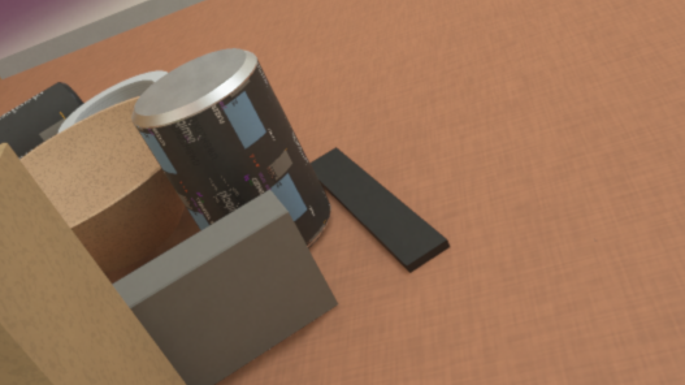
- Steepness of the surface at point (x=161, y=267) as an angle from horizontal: 0°
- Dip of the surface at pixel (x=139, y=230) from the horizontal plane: 50°
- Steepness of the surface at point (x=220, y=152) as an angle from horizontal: 90°
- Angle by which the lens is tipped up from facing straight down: 60°
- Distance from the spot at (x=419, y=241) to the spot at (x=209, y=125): 12 cm
